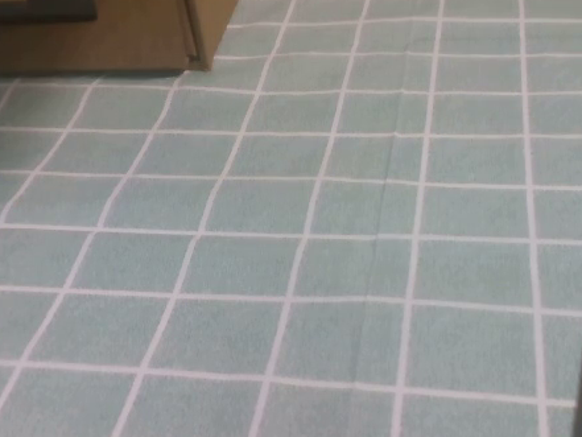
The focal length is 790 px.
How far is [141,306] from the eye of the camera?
331 millimetres

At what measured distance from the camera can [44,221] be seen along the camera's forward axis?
384 millimetres

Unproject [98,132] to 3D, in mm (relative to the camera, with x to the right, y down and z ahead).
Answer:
(-104, -46, 440)

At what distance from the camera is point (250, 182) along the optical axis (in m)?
0.389

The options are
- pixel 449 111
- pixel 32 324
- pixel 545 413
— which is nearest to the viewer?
pixel 545 413

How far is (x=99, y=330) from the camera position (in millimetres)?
323

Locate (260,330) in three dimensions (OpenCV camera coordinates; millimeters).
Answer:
(-12, 44, 312)

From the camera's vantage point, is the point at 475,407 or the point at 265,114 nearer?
the point at 475,407

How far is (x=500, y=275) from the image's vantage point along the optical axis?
1.049ft

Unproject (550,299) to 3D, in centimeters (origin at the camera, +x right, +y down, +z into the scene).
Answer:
(10.1, 3.1, 30.7)

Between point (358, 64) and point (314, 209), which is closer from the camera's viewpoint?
point (314, 209)

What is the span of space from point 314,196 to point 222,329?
89mm

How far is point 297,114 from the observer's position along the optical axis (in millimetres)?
433

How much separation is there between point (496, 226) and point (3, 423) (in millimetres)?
211

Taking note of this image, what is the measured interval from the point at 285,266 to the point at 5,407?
120 mm

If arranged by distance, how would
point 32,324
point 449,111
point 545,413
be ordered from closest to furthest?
point 545,413
point 32,324
point 449,111

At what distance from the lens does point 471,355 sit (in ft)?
0.951

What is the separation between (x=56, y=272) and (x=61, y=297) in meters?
0.017

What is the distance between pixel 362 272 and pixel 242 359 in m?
0.064

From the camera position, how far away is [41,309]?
336mm

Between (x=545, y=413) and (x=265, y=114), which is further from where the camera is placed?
(x=265, y=114)

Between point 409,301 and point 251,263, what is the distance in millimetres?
72

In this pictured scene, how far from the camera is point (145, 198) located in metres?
0.388
